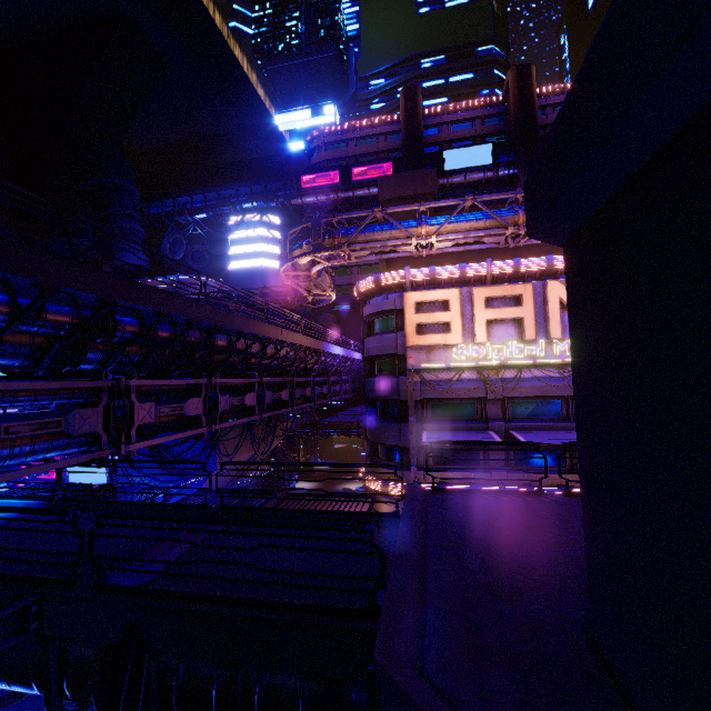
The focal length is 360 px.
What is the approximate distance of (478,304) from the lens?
830 inches

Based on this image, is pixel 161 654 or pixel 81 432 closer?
pixel 161 654

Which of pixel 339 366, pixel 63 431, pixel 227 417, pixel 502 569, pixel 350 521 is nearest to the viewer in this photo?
pixel 502 569

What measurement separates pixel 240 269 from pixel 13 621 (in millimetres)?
56890

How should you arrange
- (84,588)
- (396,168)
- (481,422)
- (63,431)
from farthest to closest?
(396,168), (481,422), (63,431), (84,588)

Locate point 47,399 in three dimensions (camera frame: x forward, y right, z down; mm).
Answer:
(9914, -8597, 1224)

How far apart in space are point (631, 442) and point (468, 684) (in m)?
2.71

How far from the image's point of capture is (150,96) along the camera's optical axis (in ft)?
209

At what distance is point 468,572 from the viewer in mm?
5254

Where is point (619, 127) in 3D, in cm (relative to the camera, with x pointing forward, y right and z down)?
(247, 183, -158)

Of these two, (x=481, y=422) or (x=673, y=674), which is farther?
(x=481, y=422)

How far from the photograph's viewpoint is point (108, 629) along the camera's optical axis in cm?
565

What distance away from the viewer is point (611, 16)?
2393 millimetres

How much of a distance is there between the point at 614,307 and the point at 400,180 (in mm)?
25757

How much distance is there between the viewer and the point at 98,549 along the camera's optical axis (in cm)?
780

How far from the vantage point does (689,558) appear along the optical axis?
229 centimetres

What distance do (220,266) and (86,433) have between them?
61.7 meters

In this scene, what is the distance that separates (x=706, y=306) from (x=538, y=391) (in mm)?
21834

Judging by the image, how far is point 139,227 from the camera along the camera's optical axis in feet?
172

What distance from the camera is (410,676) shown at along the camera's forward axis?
131 inches

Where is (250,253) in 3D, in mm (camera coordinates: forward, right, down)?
(57969, -17119, -16575)

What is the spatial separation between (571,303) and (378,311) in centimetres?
2083

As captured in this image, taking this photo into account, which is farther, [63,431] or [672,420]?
[63,431]
